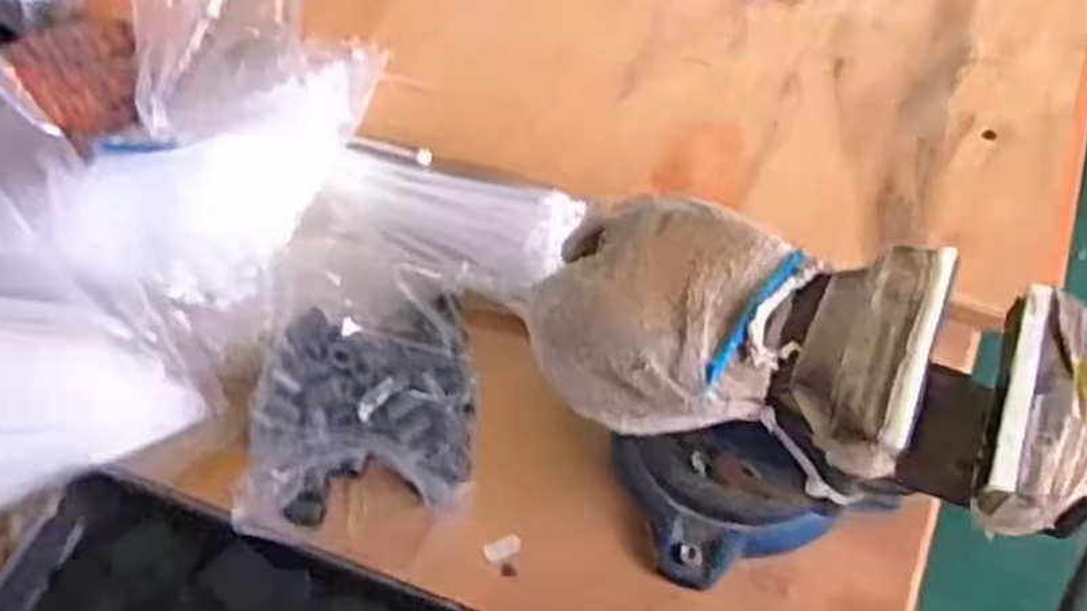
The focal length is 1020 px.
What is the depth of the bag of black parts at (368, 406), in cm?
56.1
